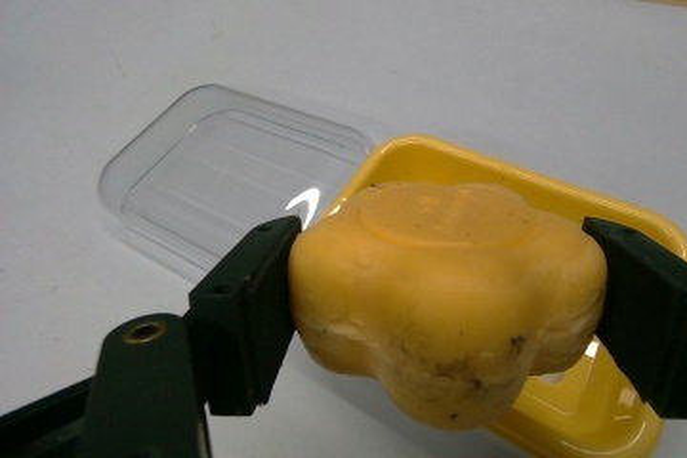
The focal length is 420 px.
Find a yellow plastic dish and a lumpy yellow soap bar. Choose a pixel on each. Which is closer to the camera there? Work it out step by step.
Yellow plastic dish: pixel (581, 415), depth ~ 14.1 cm
Lumpy yellow soap bar: pixel (447, 281), depth ~ 6.6 cm
Compare the depths: 6.6 < 14.1
Closer to the camera: lumpy yellow soap bar
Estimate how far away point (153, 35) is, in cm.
31.6
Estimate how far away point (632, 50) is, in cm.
24.6
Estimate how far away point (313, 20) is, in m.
0.30
